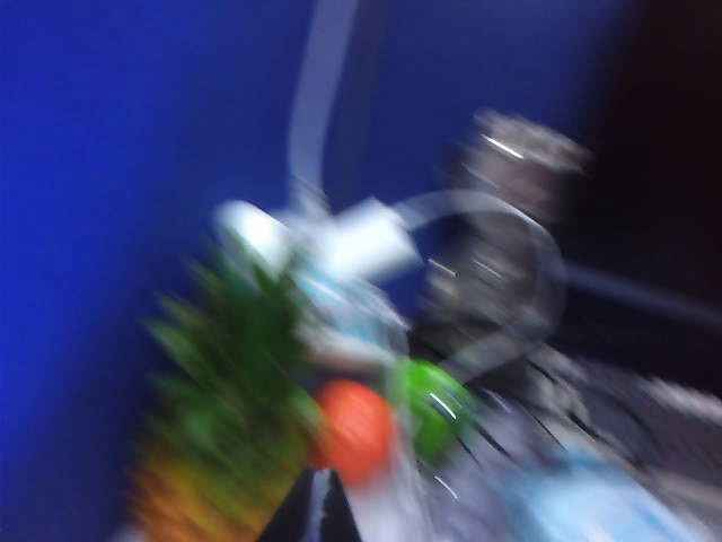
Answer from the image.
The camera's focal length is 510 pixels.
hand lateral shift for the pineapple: 69 millimeters left.
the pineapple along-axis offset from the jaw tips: 126 millimeters.
